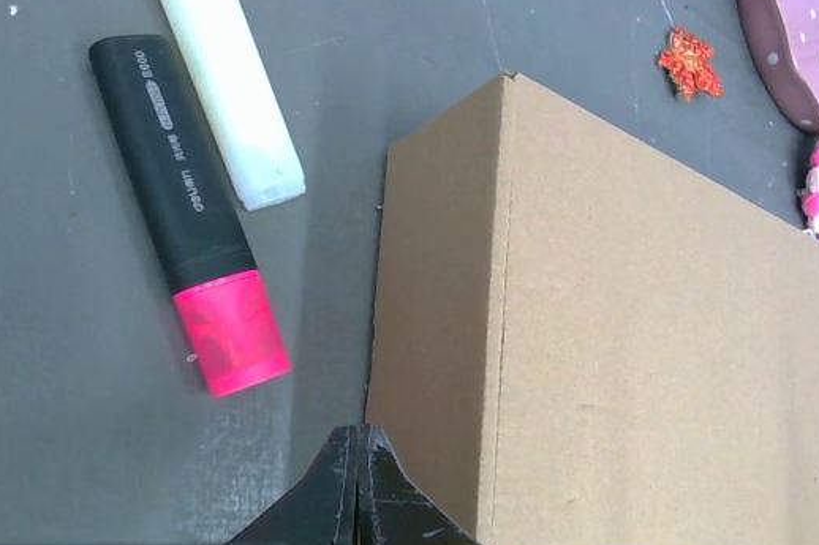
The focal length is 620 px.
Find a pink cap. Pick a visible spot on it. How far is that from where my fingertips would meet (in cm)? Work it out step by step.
Where the fingertips would meet: at (358, 443), depth ≈ 14.9 cm
Pink cap: at (228, 318), depth ≈ 17.7 cm
Forward = object depth - fingertip depth = 17.7 - 14.9 = 2.8 cm
Right of the fingertips ≈ -3.7 cm
Down from the fingertips ≈ -3.2 cm
Straight-line distance = √(forward² + right² + down²) = √(2.8² + (-3.7)² + (-3.2)²) = 5.6 cm
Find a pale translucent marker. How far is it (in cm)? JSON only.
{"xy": [207, 21], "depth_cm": 18.2}
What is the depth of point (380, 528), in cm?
8.6
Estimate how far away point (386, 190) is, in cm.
22.7
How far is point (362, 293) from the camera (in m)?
0.222
